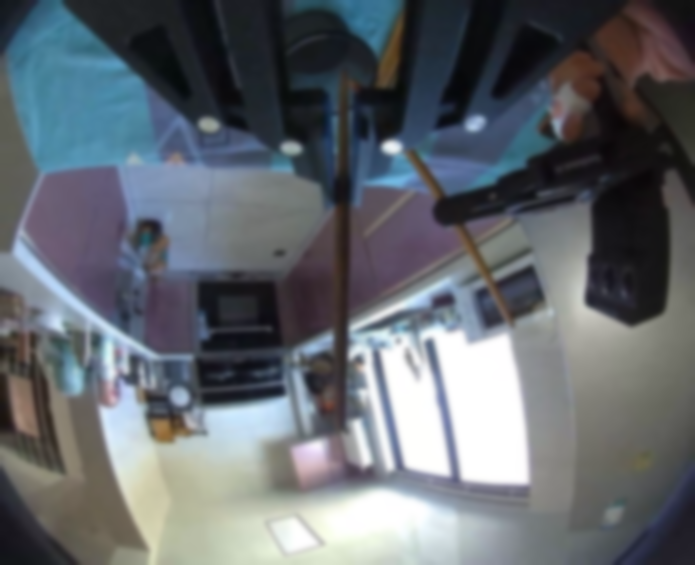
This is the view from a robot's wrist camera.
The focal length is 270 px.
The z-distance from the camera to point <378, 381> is 225 cm.
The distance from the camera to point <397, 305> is 112 cm.
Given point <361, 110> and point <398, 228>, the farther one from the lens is point <398, 228>.
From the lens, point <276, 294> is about 239 cm away.
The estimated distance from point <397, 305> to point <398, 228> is 33 cm.
